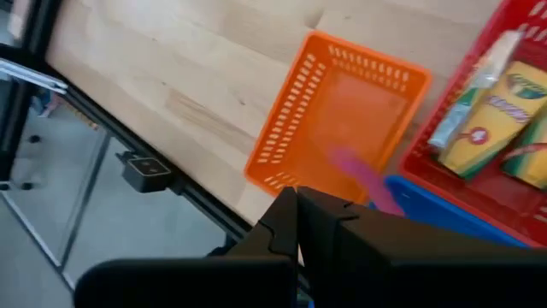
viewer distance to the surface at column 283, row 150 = 29.7 cm.
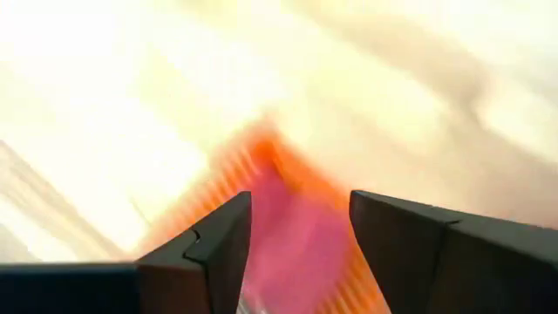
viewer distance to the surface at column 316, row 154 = 20.8 cm.
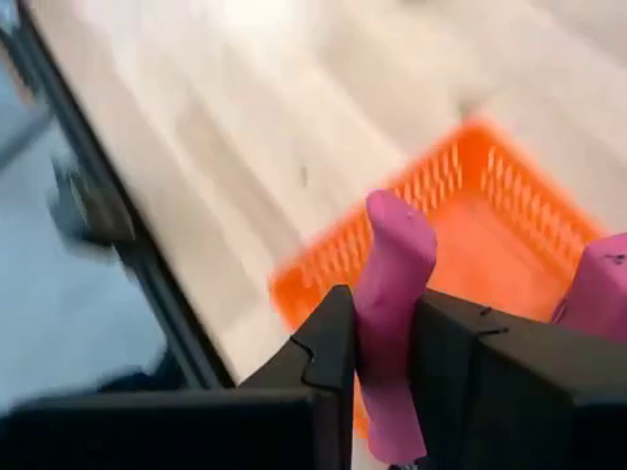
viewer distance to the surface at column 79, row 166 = 38.9 cm.
